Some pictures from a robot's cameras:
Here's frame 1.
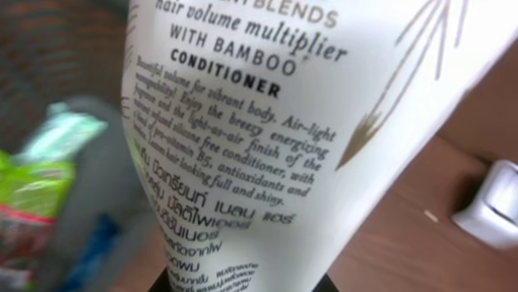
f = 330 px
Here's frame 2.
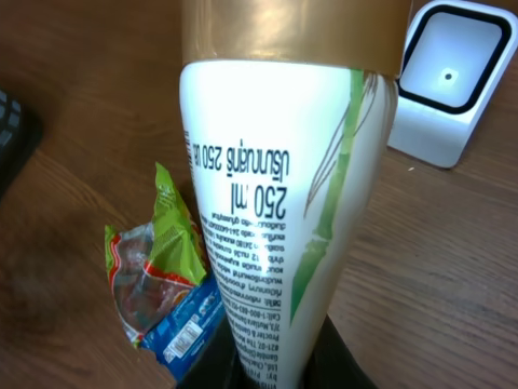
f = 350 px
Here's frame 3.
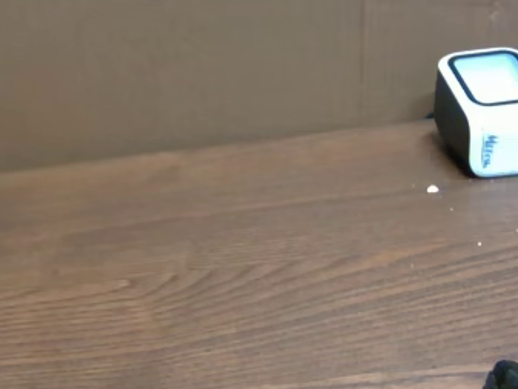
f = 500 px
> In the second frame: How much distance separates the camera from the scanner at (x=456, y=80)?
~288 millimeters.
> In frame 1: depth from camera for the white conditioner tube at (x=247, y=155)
~51 millimeters.
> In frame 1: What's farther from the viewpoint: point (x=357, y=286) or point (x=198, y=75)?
Point (x=357, y=286).
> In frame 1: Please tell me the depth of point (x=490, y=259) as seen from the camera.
~627 millimeters.
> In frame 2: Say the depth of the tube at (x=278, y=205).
~56 millimeters.
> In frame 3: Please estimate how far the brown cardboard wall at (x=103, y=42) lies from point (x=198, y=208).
~243 millimeters.
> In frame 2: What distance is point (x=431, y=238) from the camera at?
~321 millimeters.
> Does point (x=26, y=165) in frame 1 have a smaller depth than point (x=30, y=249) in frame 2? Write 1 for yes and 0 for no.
1
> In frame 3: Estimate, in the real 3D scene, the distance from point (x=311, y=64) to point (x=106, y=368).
~424 millimeters.
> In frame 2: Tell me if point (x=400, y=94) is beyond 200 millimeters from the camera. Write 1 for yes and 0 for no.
1
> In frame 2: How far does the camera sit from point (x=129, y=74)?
~542 millimeters.
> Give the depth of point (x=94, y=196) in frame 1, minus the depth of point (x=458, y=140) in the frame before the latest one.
182 millimeters.
